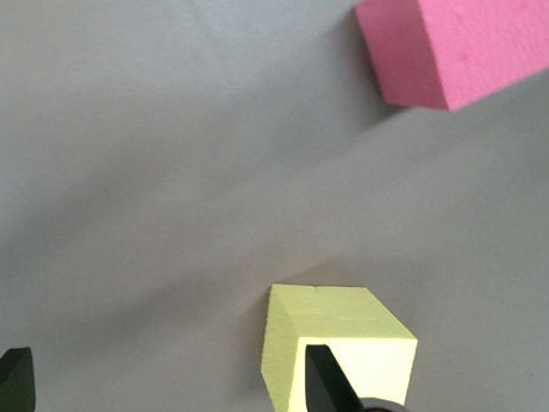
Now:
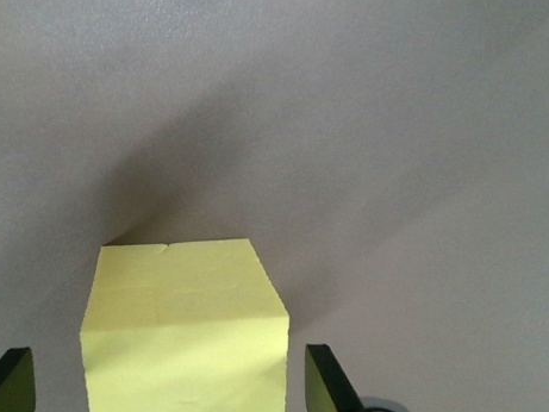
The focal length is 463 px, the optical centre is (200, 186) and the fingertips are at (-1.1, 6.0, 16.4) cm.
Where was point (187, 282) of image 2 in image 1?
[342, 313]
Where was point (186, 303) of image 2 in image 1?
[350, 326]
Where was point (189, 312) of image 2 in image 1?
[356, 331]
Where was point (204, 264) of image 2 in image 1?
[347, 303]
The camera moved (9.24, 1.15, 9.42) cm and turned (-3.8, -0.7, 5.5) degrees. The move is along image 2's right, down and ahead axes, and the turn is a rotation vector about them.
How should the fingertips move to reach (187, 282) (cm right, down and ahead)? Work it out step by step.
Same point in image 1: (342, 313)
Lens distortion: small
Without the rotation = (342, 313) rotated by (3.8, 0.7, -5.5) degrees = (356, 267)
Parallax in x = 356 − 187 = 169 px
Pixels from centre = 356 − 200 = 156 px
Depth = (focal length × move right − pixels from centre × move ahead) / parallax = (463 × 9.24 − 156 × 9.42) / 169 = (4278.12 − 1469.52) / 169 = 2808.6 / 169 = 16.6 cm
Right of the camera = (x − centre x) × depth / focal length = (187 − 200) × 16.6 / 463 = -0.5 cm
Down from the camera = (y − centre y) × depth / focal length = (282 − 186) × 16.6 / 463 = 3.4 cm
From the fingertips = (right, down, depth) − fingertips = (-0.5, 3.4, 16.6) − (-1.1, 6.0, 16.4) = (0.6, -2.6, 0.2) cm
Between the fingers? no
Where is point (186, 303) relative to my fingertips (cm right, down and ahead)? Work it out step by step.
Same point in image 1: (350, 326)
Lens distortion: small
Without the rotation = (350, 326) rotated by (3.8, 0.7, -5.5) degrees = (365, 279)
Parallax in x = 365 − 186 = 179 px
Pixels from centre = 365 − 200 = 165 px
Depth = (focal length × move right − pixels from centre × move ahead) / parallax = (463 × 9.24 − 165 × 9.42) / 179 = (4278.12 − 1554.3) / 179 = 2723.82 / 179 = 15.2 cm
Right of the camera = (x − centre x) × depth / focal length = (186 − 200) × 15.2 / 463 = -0.5 cm
Down from the camera = (y − centre y) × depth / focal length = (303 − 186) × 15.2 / 463 = 3.8 cm
From the fingertips = (right, down, depth) − fingertips = (-0.5, 3.8, 15.2) − (-1.1, 6.0, 16.4) = (0.6, -2.2, -1.2) cm
Between the fingers? no
